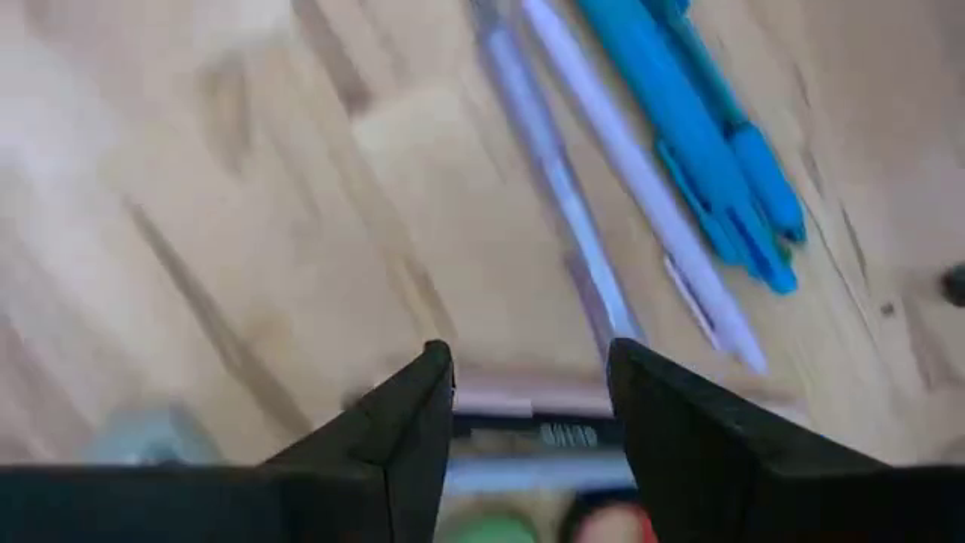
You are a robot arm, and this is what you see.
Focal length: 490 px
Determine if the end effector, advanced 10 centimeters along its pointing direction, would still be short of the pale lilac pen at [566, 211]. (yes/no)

No

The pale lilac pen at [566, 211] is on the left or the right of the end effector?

Should be right.

